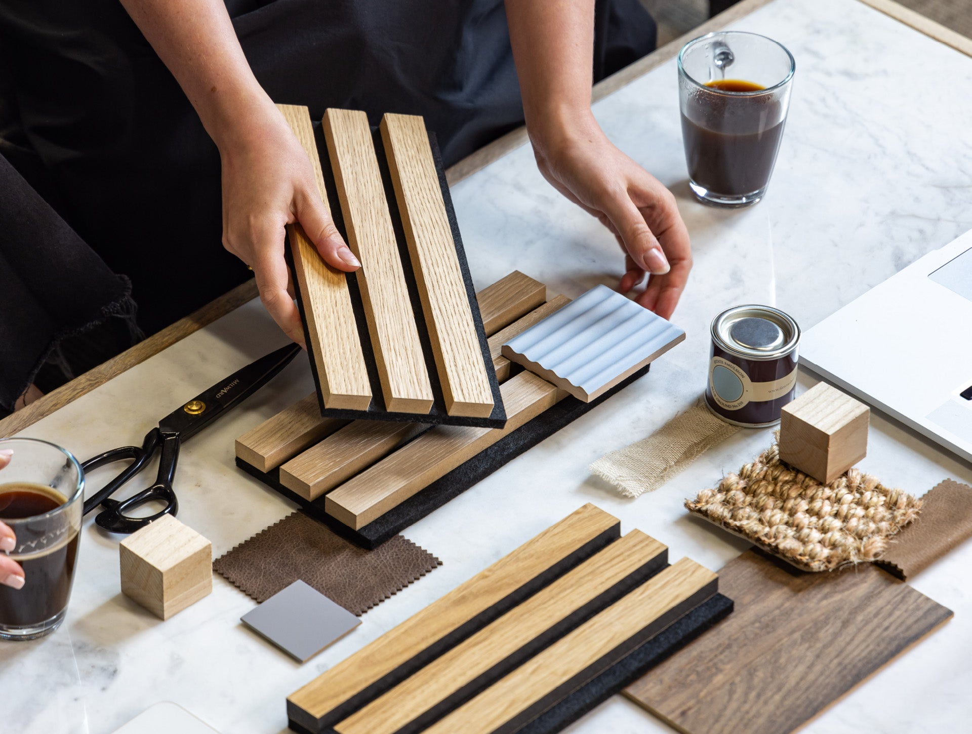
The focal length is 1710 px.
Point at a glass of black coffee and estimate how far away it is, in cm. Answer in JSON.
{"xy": [733, 113], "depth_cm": 121.1}
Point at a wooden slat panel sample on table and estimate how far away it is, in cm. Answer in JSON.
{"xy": [309, 416], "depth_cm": 105.9}
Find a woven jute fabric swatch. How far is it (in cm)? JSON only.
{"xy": [808, 513], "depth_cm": 100.5}
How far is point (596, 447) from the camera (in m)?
1.073
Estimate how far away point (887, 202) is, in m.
1.269
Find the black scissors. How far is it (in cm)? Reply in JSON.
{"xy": [172, 441], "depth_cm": 105.3}
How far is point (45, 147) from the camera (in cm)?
128.4
